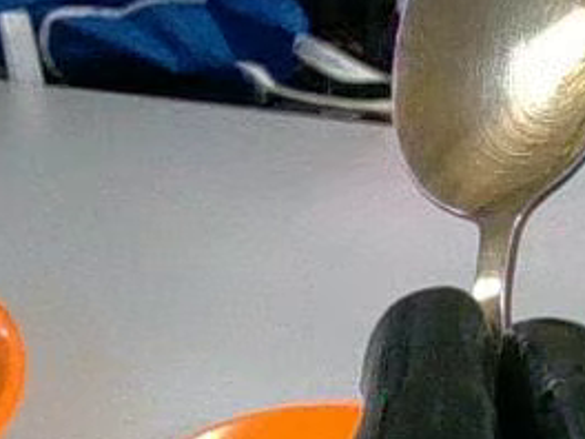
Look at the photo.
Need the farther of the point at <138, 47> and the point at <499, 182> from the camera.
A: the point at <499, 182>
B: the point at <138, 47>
B: the point at <138, 47>
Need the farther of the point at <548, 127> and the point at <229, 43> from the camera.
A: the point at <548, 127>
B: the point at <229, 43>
B: the point at <229, 43>
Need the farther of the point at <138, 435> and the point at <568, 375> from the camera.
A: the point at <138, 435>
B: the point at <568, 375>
A: the point at <138, 435>
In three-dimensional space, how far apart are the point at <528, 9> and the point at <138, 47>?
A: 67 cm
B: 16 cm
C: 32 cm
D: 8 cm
A: 67 cm
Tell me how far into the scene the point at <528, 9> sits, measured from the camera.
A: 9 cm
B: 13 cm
B: 13 cm
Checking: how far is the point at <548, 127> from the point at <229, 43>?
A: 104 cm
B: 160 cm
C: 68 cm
C: 68 cm
